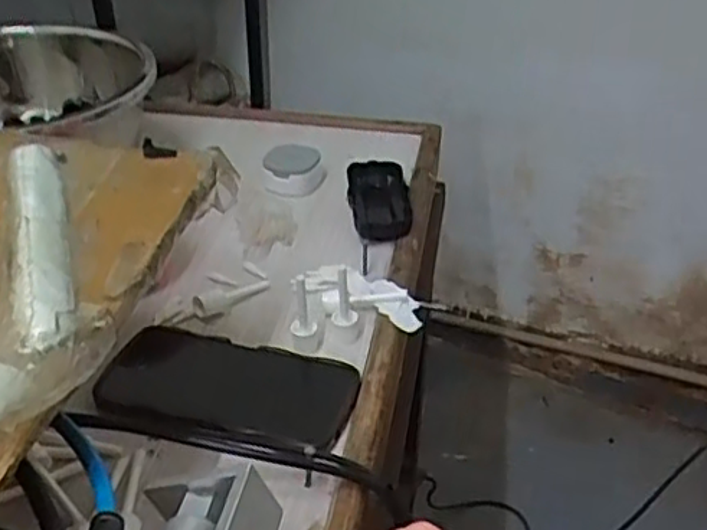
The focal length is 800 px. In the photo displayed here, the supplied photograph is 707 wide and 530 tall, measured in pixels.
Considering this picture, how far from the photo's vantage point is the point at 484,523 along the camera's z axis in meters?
1.404

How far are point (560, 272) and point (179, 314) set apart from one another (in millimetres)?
1133

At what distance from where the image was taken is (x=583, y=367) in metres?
1.671

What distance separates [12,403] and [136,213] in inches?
5.99

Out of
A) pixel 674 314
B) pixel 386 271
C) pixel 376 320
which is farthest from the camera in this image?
pixel 674 314

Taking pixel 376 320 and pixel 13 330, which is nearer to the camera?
pixel 13 330

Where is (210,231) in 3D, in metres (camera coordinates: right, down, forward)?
(-0.125, -0.030, 0.712)

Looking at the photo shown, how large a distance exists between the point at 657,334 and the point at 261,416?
3.637 feet

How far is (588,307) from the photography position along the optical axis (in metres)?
1.595

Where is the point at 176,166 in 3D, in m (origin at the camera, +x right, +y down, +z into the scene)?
(-0.108, -0.060, 0.496)

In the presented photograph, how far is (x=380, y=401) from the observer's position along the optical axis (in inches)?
21.40

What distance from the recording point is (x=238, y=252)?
70.4 cm

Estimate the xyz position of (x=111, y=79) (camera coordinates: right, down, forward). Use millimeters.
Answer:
(-232, -178, 782)

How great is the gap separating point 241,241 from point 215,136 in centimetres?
19.6

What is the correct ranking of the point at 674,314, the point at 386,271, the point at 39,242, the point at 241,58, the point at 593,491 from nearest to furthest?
the point at 39,242
the point at 386,271
the point at 593,491
the point at 674,314
the point at 241,58

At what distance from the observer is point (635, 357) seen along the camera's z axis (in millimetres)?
1579

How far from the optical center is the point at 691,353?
1516 millimetres

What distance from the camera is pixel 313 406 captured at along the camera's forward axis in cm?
61.2

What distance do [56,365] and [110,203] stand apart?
0.135 m

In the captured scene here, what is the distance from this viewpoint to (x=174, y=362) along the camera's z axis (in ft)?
2.168

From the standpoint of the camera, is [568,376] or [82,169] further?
[568,376]

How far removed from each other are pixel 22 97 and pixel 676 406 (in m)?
1.334
